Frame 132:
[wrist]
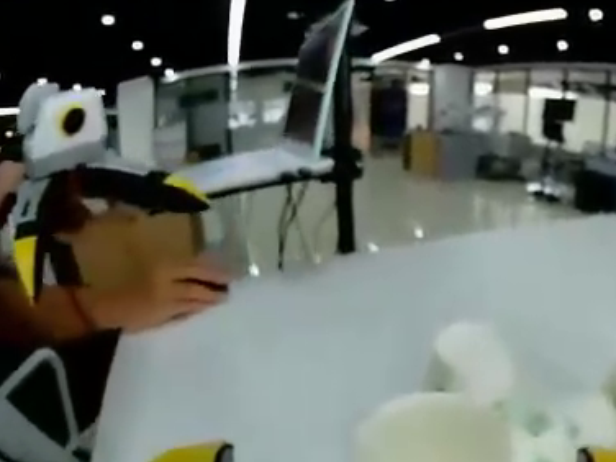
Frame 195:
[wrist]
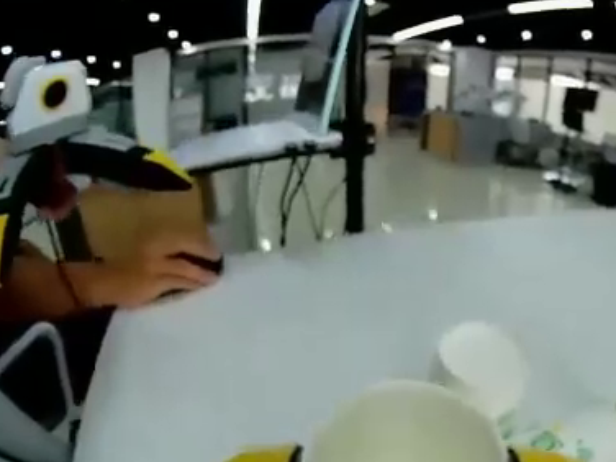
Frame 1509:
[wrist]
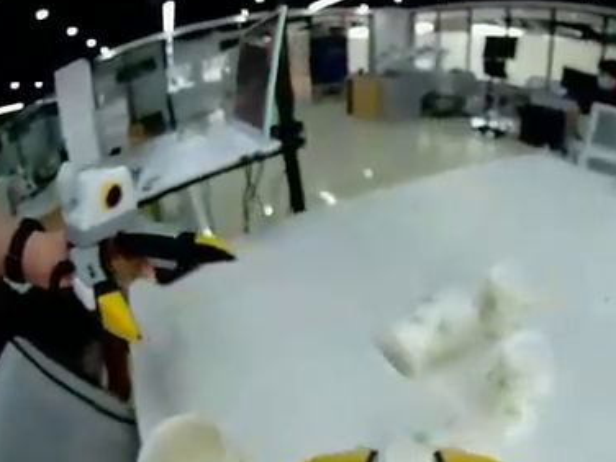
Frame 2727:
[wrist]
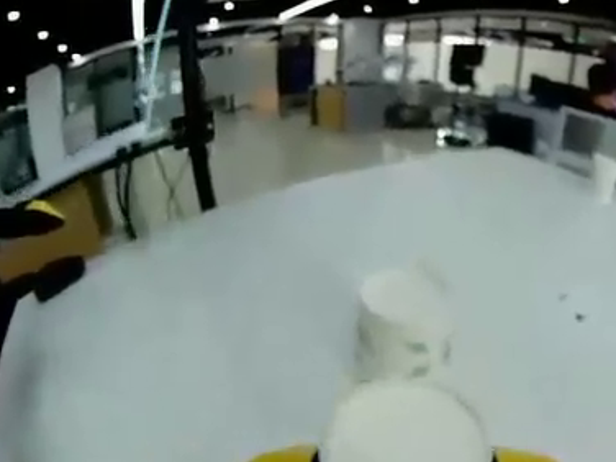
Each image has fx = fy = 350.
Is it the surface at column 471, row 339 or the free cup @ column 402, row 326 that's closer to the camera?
The free cup @ column 402, row 326
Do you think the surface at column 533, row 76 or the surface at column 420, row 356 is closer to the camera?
The surface at column 420, row 356
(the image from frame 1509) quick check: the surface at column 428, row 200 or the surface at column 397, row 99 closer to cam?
The surface at column 428, row 200
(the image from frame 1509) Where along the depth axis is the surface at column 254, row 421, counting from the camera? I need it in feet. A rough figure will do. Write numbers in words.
One foot
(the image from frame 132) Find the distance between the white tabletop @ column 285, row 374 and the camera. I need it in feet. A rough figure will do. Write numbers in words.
One foot
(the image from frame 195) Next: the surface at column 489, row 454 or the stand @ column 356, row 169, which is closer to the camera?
The surface at column 489, row 454
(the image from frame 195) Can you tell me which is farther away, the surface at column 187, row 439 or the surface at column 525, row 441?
The surface at column 187, row 439
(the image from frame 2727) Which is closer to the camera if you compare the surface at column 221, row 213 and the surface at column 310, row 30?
The surface at column 221, row 213
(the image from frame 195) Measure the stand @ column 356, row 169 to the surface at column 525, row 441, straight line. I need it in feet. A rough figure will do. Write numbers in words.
Two feet
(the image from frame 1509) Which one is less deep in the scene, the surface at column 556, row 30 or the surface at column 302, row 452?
The surface at column 302, row 452
